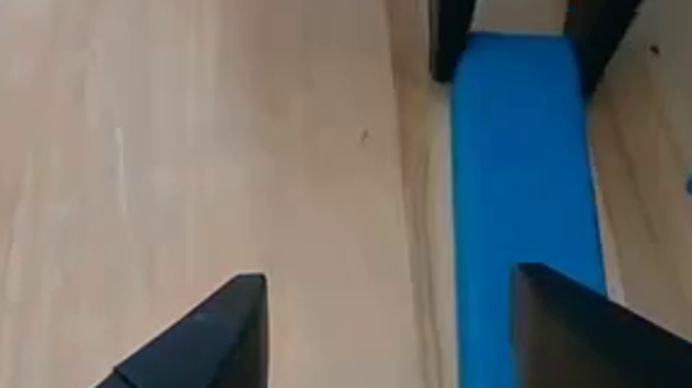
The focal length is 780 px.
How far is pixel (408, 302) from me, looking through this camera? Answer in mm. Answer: 174 millimetres
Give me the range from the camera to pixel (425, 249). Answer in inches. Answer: 7.1 inches
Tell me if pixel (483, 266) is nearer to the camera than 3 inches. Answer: no
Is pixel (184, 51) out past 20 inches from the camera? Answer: no
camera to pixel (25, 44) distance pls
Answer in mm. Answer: 206 millimetres
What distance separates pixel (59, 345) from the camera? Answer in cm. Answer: 16.6 centimetres
